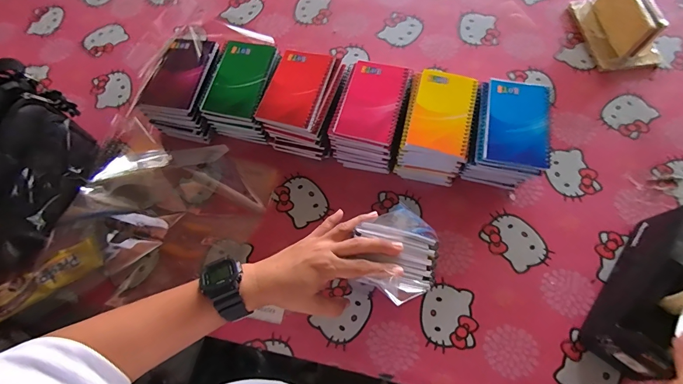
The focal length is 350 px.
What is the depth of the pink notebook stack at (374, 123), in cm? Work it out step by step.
Opposite edges: (378, 63), (355, 169)
Actual size: about 16.7 cm
Size in the image = sqrt((378 - 355)^2 + (169 - 63)^2) = 108 px
Depth = focal length * actual size / size in the image = 350 * 16.7 / 108 = 54.1 cm
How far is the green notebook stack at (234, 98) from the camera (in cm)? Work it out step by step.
Opposite edges: (243, 42), (230, 137)
Actual size: about 15.5 cm
Size in the image = sqrt((243 - 230)^2 + (137 - 42)^2) = 96 px
Depth = focal length * actual size / size in the image = 350 * 15.5 / 96 = 56.5 cm
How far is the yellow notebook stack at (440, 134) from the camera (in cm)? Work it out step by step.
Opposite edges: (449, 72), (425, 182)
Actual size: about 16.9 cm
Size in the image = sqrt((449 - 425)^2 + (182 - 72)^2) = 113 px
Depth = focal length * actual size / size in the image = 350 * 16.9 / 113 = 52.3 cm
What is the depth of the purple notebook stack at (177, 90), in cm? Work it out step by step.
Opposite edges: (181, 38), (181, 139)
Actual size: about 16.4 cm
Size in the image = 139 - 38 = 101 px
Depth = focal length * actual size / size in the image = 350 * 16.4 / 101 = 56.8 cm
